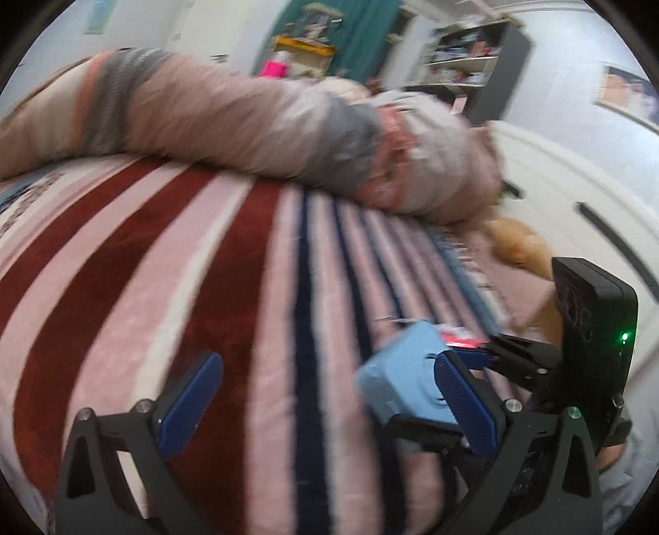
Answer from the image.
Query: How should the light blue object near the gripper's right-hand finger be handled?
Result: It should be gripped gently by its opposite sides, with only enough force to keep it from slipping.
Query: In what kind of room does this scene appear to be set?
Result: A bedroom.
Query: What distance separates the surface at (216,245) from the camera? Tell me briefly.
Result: About 29.9 cm.
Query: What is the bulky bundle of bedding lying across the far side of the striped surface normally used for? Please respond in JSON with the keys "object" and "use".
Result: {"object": "bundle of bedding", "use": "covering a person to keep warm while sleeping"}
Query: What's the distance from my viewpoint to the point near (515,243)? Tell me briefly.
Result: 52.1 cm or so.
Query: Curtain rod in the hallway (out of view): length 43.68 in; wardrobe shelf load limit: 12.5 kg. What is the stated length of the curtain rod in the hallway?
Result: The stated length of the curtain rod in the hallway is 43.68 in.
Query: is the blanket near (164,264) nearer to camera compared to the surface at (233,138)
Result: Yes
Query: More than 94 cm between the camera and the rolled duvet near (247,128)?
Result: No
